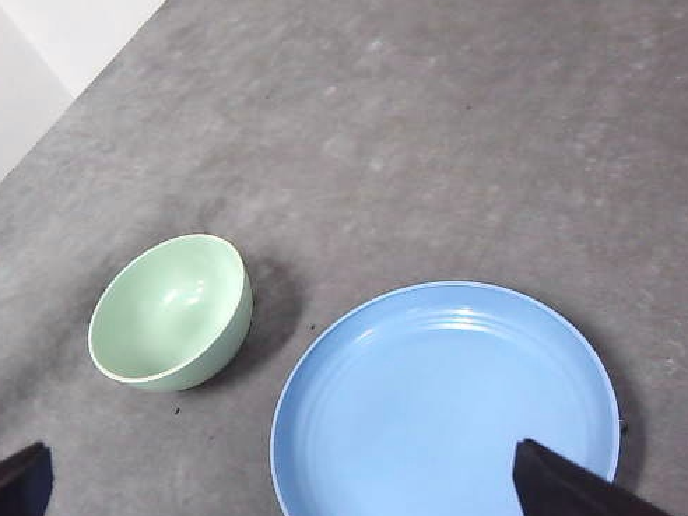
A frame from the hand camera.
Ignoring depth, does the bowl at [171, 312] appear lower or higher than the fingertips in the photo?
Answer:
higher
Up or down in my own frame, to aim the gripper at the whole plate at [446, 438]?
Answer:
down
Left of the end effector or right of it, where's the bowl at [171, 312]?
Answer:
left
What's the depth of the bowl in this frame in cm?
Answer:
54.7 cm
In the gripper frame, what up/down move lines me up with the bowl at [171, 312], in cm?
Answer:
down 12.8 cm
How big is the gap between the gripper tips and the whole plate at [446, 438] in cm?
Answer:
27.6 cm
